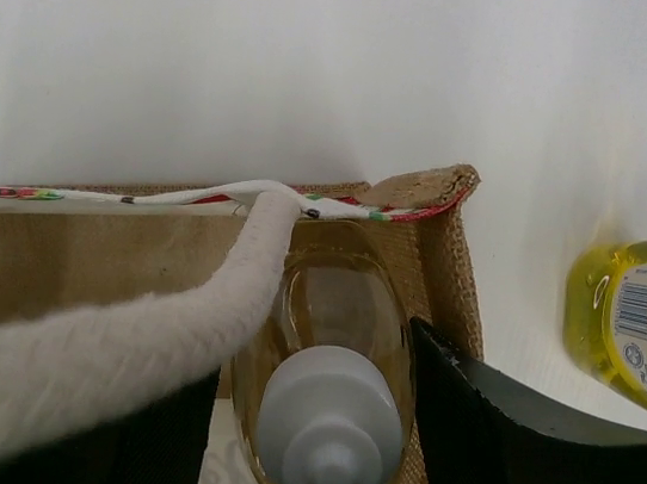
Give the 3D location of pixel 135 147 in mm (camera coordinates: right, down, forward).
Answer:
(-104, -52, 260)

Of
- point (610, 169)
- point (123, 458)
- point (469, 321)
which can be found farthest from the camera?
point (610, 169)

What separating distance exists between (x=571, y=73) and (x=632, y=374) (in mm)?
176

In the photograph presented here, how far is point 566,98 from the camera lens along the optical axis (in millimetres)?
281

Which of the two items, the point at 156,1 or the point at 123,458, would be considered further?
the point at 156,1

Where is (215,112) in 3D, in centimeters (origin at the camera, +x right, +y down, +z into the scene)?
(-6.0, -7.2, 26.3)

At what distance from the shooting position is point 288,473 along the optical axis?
7.9cm

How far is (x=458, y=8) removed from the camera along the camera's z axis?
0.897 ft

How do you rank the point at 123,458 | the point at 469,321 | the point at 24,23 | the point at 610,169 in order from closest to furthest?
1. the point at 123,458
2. the point at 469,321
3. the point at 24,23
4. the point at 610,169

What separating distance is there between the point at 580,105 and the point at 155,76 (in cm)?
24.8

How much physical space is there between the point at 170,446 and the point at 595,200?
28.2cm

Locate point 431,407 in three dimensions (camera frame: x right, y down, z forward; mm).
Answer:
(26, 40, 113)

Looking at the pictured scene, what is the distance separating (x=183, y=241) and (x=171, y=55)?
103 millimetres

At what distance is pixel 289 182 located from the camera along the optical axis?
0.27 m

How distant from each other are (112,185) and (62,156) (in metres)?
0.03

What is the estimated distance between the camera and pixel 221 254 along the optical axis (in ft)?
0.83

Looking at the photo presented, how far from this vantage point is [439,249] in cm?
12.0

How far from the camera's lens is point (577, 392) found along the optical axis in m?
0.29

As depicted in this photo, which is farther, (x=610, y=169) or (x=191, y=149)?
(x=610, y=169)

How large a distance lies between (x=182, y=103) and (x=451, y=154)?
15.6cm

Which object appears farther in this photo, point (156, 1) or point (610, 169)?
point (610, 169)

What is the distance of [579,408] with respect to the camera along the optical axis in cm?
28.9

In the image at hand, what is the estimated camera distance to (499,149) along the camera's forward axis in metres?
0.28
